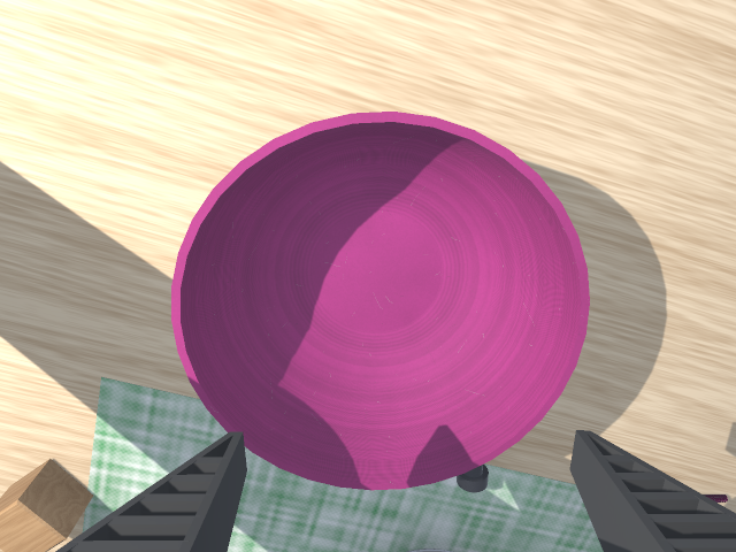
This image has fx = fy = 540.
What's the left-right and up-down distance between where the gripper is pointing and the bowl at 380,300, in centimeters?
left 0.6, up 0.1

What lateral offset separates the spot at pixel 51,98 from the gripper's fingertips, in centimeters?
left 13.4

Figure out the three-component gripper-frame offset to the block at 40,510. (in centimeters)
left 16.3, down 9.6, forward 7.6

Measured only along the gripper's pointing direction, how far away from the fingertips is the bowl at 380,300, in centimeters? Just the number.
9.9

